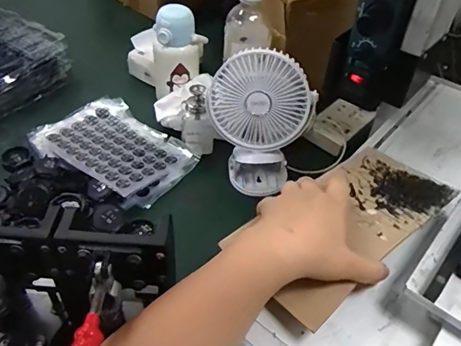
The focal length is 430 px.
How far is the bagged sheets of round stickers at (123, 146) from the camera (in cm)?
72.5
